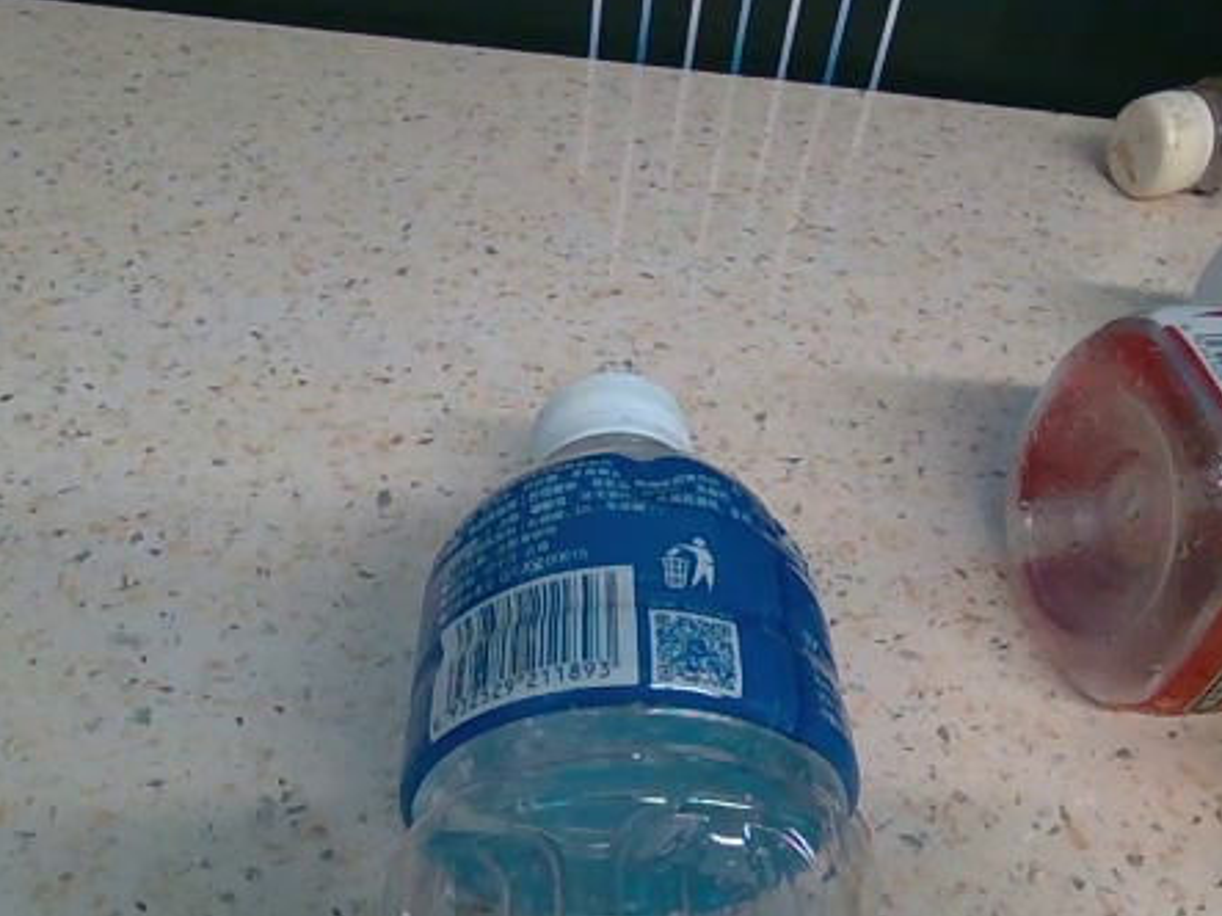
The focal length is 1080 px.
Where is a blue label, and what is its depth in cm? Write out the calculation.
Position in the image: (613, 578)
Endpoints: (421, 637), (827, 627)
Span in the image = sqrt((827 - 421)^2 + (637 - 627)^2) = 406 px
Physical span: about 5.7 cm
Depth = focal length * physical span / span in the image = 1080 * 5.7 / 406 = 15.2 cm
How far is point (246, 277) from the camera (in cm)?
28.5
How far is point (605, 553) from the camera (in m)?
0.143
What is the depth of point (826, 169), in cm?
35.9
